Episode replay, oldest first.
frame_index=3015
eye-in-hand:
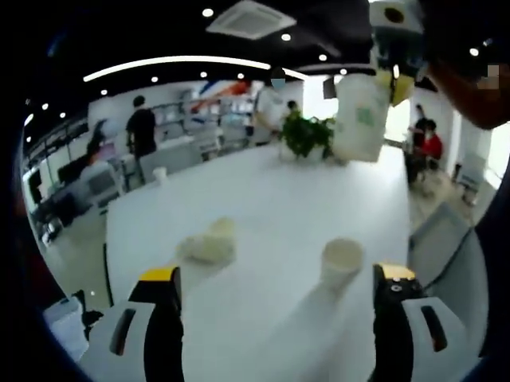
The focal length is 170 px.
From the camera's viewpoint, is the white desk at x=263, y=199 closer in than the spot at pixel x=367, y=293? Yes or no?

No.

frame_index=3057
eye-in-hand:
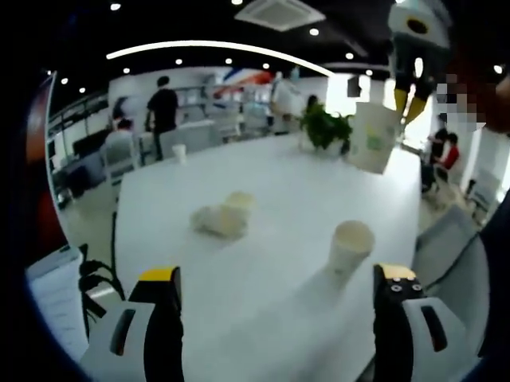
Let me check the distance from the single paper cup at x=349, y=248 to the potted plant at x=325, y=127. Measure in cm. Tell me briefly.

Estimated: 74.2 cm.

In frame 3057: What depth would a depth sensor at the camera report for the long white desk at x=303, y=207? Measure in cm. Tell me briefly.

Depth: 48.7 cm.

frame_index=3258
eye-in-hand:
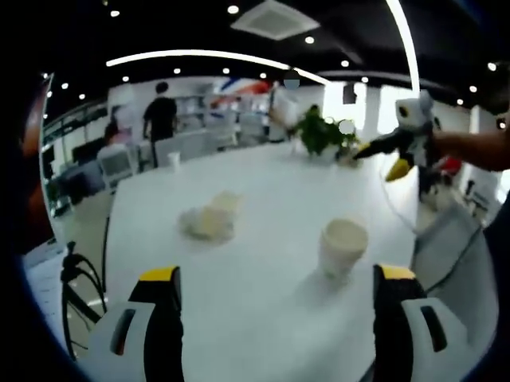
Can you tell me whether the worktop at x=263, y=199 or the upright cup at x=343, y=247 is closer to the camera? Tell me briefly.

I'd say the upright cup.

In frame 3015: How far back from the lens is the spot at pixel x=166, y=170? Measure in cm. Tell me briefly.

About 92.4 cm.

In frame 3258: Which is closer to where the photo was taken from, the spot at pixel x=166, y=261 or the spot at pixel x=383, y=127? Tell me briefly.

I'd say the spot at pixel x=166, y=261.

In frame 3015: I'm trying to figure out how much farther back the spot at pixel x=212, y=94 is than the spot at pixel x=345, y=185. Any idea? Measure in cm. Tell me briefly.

Around 385.5 cm, I think.

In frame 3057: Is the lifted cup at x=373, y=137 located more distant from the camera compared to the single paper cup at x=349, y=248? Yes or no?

No.

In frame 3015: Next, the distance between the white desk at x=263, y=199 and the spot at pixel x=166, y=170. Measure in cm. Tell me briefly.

I'd say 72.8 cm.

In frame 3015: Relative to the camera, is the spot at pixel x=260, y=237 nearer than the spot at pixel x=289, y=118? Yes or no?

Yes.

